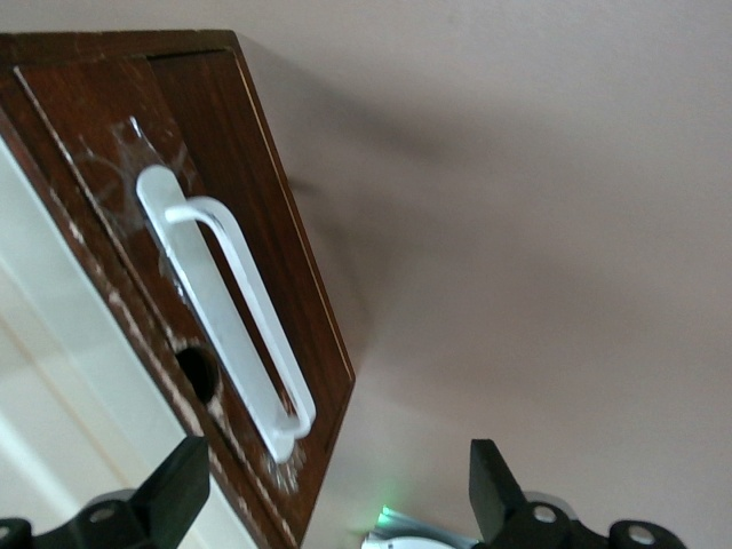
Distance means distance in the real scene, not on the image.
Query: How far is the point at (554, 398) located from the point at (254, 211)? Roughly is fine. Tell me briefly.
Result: Best guess: 34 cm.
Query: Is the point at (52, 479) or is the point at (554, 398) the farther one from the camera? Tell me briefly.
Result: The point at (554, 398), it's more distant.
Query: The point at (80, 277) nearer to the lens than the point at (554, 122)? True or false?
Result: True
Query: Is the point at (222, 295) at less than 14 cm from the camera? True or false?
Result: False
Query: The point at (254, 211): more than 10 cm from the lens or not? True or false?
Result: True
